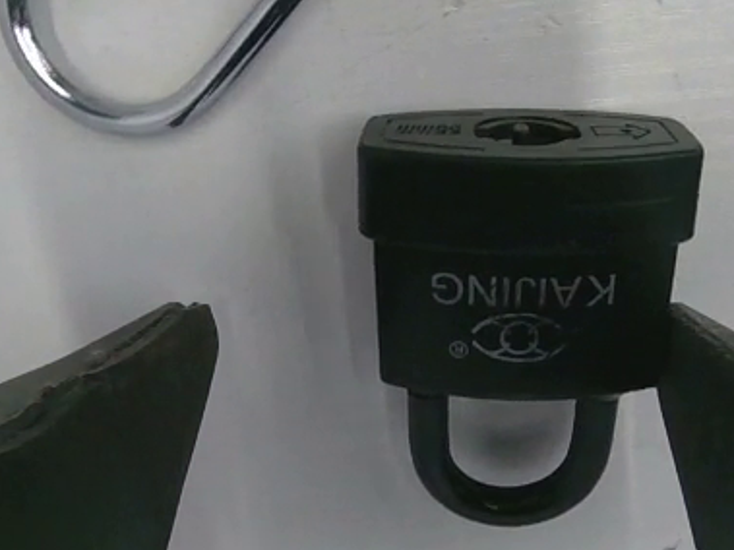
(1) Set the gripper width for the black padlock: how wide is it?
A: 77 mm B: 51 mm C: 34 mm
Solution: B
